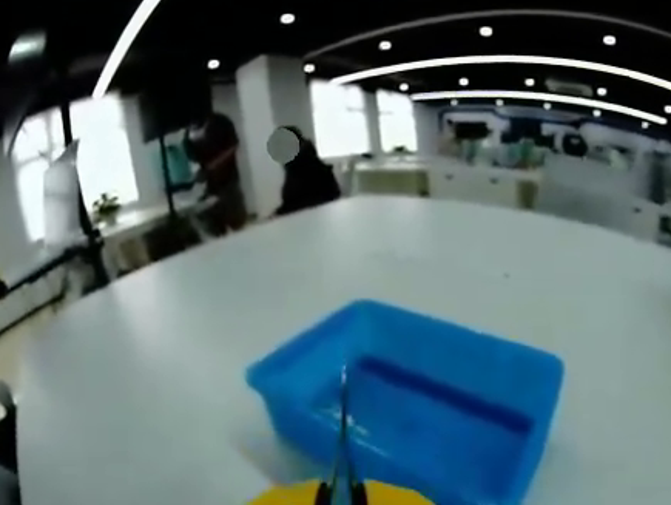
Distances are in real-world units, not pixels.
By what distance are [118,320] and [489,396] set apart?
0.503m

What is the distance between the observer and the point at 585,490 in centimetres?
11.4

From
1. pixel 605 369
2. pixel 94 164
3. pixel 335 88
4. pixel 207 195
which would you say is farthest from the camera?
pixel 335 88

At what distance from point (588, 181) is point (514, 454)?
153.2 cm

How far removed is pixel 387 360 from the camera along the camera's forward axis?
0.253 m

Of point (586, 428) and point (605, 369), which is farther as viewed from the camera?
point (605, 369)

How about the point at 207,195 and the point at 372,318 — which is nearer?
the point at 372,318

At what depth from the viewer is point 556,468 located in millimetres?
137

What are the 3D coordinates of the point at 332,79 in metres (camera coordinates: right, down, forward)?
(-0.056, -3.053, 5.159)

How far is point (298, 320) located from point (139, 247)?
286.2 cm

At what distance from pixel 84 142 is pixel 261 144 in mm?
2455

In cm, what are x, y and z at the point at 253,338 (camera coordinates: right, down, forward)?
(-8.7, 8.9, 33.0)

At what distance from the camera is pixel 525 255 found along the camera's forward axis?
50.5 cm

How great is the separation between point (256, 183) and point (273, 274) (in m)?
4.113

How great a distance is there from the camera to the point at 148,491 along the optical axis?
148mm

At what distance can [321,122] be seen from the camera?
16.717 feet

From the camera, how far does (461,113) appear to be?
5229 millimetres

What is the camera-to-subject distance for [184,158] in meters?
1.647

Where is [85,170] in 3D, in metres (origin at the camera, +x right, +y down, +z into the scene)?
(-3.214, -1.281, 3.299)

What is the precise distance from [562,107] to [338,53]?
349.8 cm

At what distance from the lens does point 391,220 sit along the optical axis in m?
0.793

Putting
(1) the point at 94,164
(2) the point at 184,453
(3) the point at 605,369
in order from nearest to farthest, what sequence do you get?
(2) the point at 184,453 < (3) the point at 605,369 < (1) the point at 94,164

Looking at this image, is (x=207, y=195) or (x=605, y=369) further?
(x=207, y=195)
